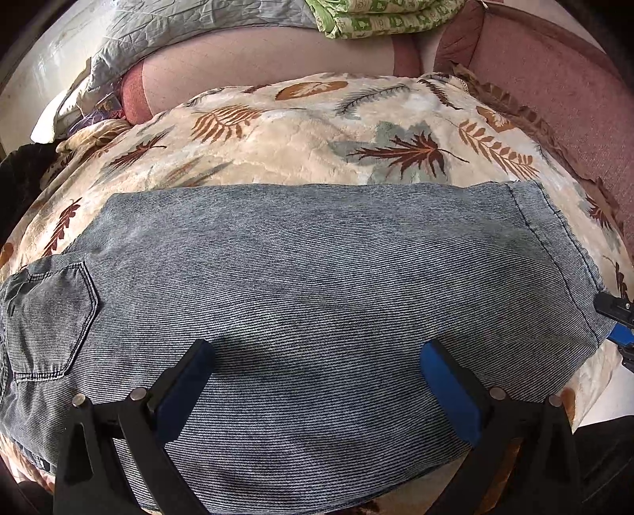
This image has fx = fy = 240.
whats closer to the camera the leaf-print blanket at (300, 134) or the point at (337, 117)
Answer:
leaf-print blanket at (300, 134)
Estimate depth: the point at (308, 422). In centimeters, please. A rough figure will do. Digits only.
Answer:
9
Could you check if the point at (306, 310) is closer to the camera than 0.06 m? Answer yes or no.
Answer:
no
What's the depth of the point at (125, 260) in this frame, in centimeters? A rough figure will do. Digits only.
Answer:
13
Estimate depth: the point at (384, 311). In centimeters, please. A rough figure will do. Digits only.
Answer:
11
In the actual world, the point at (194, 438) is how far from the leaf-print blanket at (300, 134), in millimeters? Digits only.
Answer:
249
